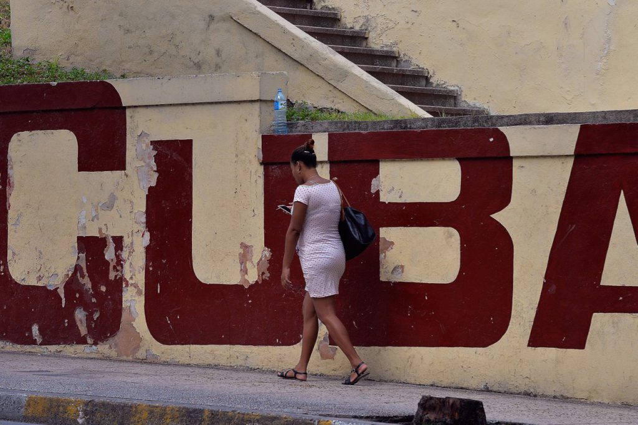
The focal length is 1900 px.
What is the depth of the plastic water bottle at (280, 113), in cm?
1533.6
